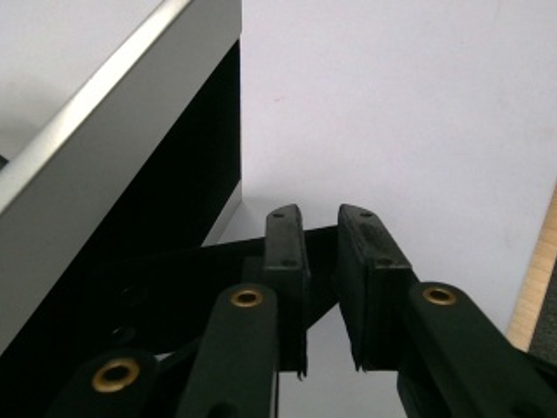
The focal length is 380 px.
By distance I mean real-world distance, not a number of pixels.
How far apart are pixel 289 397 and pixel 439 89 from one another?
23.0cm

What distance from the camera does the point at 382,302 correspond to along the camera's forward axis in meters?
0.07

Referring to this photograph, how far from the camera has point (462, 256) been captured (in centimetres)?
20.9

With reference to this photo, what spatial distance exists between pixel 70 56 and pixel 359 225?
0.36m

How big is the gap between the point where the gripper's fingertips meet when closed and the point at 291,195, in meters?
0.13

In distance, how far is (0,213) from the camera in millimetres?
68

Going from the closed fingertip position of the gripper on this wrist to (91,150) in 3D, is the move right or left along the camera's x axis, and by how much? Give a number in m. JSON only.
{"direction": "left", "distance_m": 0.052}

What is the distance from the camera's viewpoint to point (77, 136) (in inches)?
3.06

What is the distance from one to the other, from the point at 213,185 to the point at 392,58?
19.7 centimetres

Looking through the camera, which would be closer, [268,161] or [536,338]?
[268,161]

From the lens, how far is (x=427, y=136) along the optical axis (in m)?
0.25

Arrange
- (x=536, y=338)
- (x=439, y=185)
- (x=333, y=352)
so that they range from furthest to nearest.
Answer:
1. (x=536, y=338)
2. (x=439, y=185)
3. (x=333, y=352)

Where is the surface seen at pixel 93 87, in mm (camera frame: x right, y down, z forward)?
(-39, -26, 81)

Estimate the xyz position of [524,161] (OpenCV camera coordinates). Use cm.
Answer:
(15.6, -3.0, 23.5)

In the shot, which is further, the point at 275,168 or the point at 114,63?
the point at 275,168

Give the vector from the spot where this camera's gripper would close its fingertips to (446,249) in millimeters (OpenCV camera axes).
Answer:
(84, 17, 100)

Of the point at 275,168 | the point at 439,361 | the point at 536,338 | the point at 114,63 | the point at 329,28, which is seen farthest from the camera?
the point at 536,338

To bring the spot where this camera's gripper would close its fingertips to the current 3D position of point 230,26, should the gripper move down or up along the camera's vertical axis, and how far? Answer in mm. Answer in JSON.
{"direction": "up", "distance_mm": 65}

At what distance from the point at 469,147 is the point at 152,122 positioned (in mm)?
215

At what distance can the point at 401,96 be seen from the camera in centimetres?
27.4

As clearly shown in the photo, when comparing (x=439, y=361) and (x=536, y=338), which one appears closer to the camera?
(x=439, y=361)

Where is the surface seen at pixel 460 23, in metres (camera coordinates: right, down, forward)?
(0.151, -0.153, 0.307)

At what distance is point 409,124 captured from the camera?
0.26 meters

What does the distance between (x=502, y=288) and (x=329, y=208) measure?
104 mm

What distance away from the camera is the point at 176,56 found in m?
0.10

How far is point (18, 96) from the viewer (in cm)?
33.0

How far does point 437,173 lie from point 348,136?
6.4 cm
